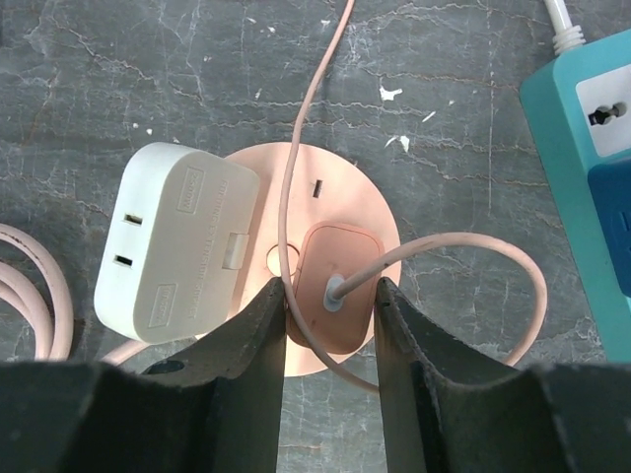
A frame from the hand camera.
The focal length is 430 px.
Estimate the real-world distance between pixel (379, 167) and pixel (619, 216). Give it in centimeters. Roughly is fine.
It comes to 10cm.

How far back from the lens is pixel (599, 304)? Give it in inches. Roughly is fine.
Roughly 8in.

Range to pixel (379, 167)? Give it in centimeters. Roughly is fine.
Estimated at 21cm.

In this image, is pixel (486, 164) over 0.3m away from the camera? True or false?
false

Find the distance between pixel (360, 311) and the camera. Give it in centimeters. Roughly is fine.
Depth: 13cm.

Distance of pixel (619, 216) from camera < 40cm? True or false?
true

